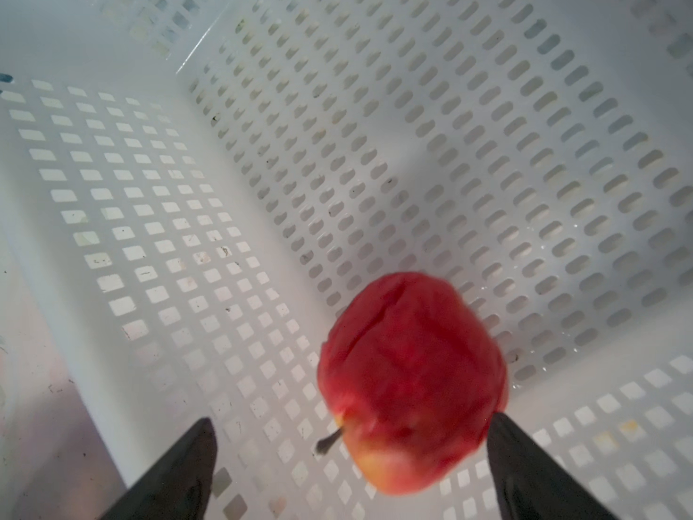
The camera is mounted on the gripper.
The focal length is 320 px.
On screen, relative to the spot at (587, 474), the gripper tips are higher.
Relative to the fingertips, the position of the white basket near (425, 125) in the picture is higher.
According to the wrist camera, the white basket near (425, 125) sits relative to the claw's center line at 65 millimetres up.
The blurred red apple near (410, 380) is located 37 millimetres from the end effector's fingertips.
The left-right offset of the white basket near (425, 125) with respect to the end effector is 44 millimetres right.
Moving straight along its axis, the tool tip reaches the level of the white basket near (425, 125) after 116 millimetres.
